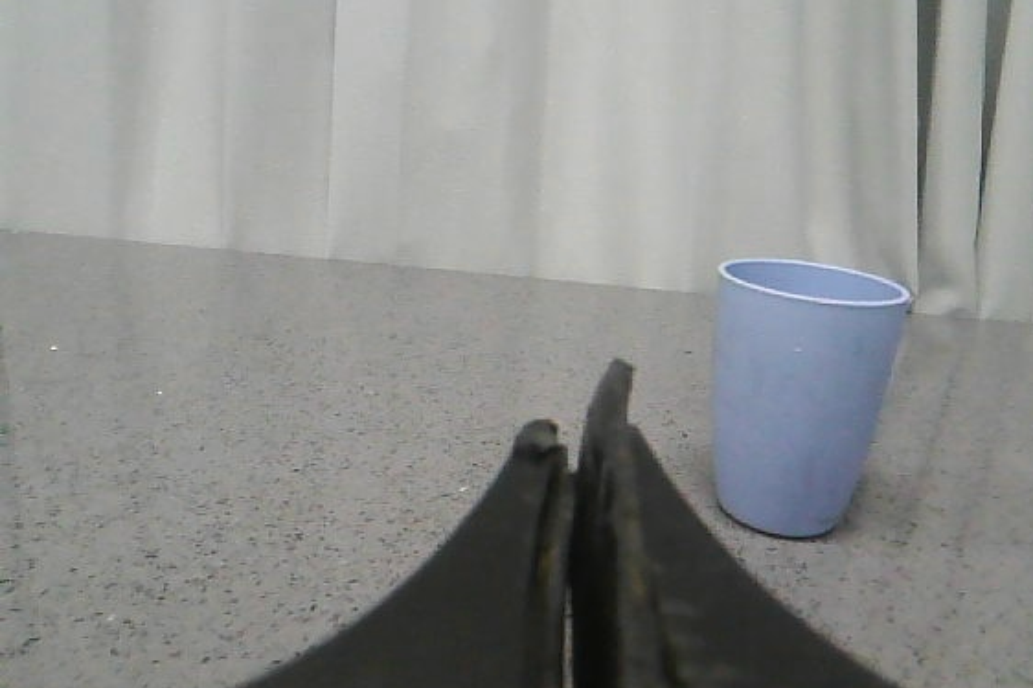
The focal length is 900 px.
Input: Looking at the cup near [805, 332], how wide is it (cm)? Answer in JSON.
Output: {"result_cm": 6.7}
